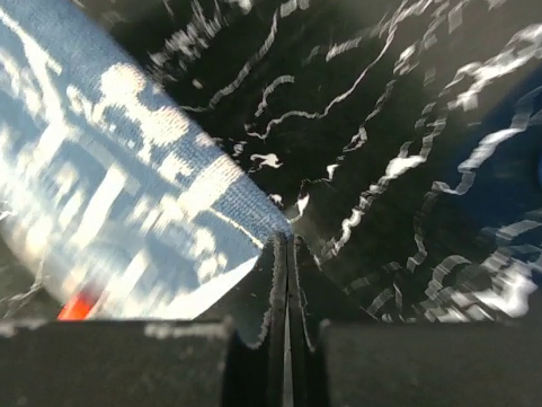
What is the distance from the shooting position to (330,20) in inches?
13.01

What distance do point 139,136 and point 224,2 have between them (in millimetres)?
203

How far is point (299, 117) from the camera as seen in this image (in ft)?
1.10

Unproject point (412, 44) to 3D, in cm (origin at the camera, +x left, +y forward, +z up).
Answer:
(-10.8, 32.5, 12.1)

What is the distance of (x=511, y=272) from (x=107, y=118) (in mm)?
298

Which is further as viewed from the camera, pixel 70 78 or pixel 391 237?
pixel 391 237

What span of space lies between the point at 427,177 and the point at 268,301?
0.27m

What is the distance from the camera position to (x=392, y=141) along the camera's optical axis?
329 millimetres

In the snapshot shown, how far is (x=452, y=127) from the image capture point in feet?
1.06

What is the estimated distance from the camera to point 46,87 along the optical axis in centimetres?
19.9

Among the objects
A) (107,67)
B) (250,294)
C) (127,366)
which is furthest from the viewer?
(107,67)

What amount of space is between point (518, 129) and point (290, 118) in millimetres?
173

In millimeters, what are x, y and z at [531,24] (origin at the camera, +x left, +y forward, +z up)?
(-196, 316, 135)

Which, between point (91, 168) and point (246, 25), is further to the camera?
point (246, 25)

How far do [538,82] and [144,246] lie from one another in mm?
302

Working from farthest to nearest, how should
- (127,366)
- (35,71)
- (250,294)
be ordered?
(35,71) > (250,294) > (127,366)

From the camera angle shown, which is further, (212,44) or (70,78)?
(212,44)

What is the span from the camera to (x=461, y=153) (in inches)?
12.78

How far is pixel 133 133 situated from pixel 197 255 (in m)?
0.06

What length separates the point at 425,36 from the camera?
0.32 metres

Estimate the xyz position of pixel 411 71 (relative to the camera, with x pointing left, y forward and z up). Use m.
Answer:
(-0.107, 0.326, 0.100)

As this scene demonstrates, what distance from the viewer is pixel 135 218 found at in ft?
0.67

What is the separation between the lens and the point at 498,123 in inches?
12.64
